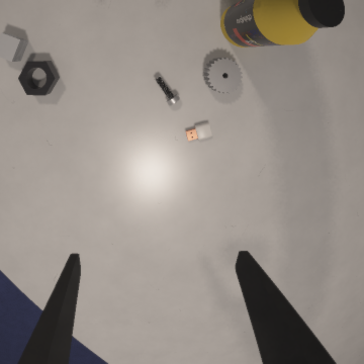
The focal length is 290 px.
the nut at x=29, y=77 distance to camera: 27 centimeters
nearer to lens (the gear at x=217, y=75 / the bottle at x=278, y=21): The bottle
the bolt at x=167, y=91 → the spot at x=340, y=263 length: 44 centimeters
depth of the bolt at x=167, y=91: 31 centimeters
